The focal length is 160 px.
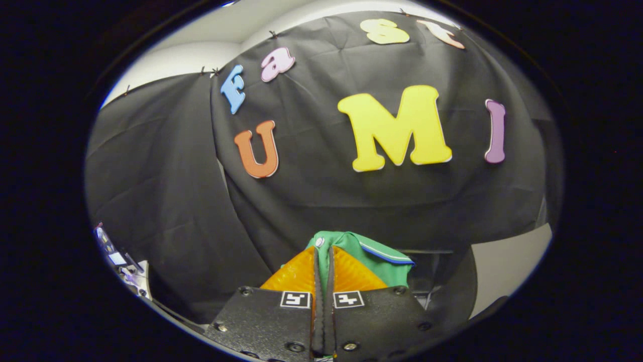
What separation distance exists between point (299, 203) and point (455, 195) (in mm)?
713

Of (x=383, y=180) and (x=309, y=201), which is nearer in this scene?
(x=383, y=180)

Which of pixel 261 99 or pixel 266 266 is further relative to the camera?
pixel 266 266

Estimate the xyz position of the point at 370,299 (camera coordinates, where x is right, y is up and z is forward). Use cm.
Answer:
(2.2, -6.7, 5.8)

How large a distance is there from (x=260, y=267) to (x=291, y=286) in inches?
43.90

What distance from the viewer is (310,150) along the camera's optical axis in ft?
2.180

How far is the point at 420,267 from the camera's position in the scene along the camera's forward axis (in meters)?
0.652

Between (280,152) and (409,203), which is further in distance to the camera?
(280,152)

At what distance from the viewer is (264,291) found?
0.201ft

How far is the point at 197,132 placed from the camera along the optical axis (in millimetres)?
704

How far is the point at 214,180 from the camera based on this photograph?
80.0cm

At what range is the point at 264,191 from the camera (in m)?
0.852

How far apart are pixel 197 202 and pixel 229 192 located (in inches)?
9.93

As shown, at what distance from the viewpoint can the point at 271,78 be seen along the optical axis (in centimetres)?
60.5

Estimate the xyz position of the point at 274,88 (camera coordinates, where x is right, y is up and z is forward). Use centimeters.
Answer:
(-25.0, 52.6, 62.6)

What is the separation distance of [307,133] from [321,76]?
0.976ft

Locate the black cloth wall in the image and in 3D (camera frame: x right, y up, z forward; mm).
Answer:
(326,191), at (3, -40, 702)

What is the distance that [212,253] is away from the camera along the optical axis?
69.6 cm
